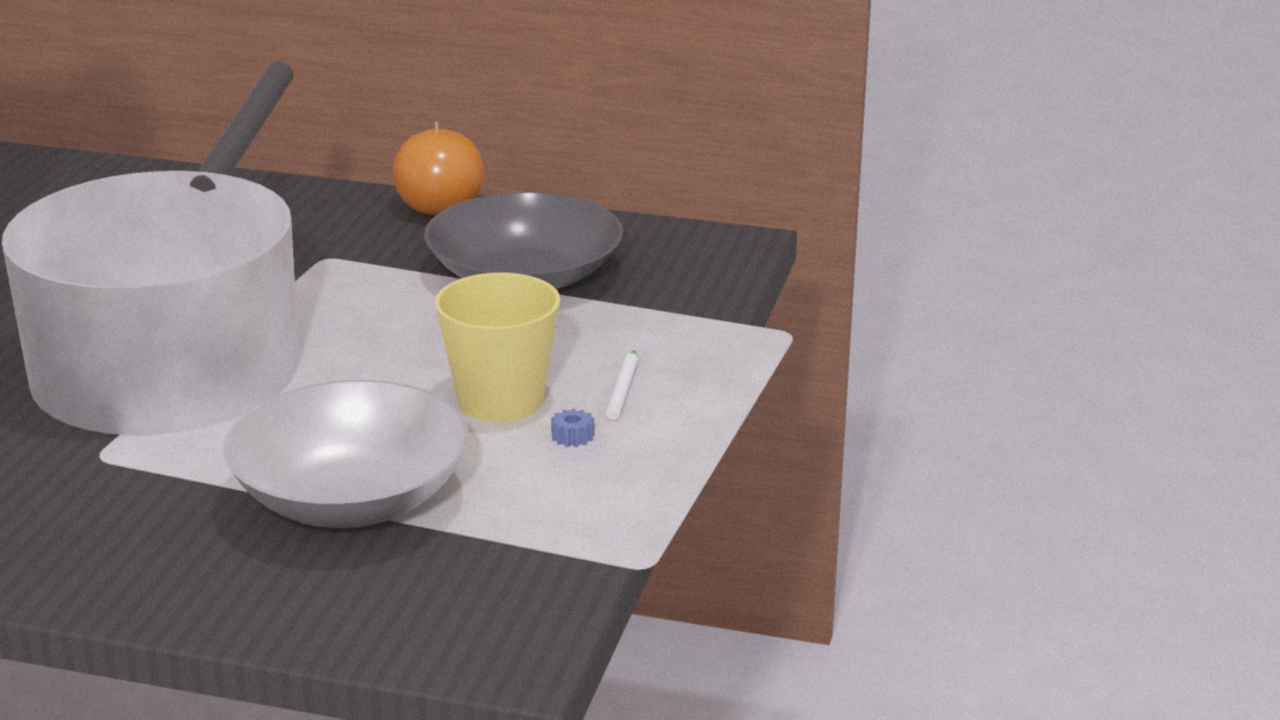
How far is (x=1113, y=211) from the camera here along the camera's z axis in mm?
3268

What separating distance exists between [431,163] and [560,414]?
370 millimetres

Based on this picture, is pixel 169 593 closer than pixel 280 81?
Yes

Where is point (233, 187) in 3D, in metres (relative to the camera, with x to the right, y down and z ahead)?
(-0.304, -0.129, 1.508)

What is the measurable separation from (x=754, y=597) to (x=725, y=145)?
20.97 inches

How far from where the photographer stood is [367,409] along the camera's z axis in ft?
4.513

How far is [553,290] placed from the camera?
141.8 cm

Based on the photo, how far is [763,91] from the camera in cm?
194.6

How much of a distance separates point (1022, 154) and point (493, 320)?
2.193 meters

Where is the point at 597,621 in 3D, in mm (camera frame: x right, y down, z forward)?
(-25, 157, 1208)

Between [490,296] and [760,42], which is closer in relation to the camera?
[490,296]

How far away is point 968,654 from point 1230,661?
28.5cm

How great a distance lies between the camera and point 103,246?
1.521m

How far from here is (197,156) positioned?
7.045ft

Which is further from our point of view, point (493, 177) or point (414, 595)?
point (493, 177)

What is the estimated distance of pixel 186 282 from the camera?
1351 millimetres

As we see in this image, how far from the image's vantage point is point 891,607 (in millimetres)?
2292
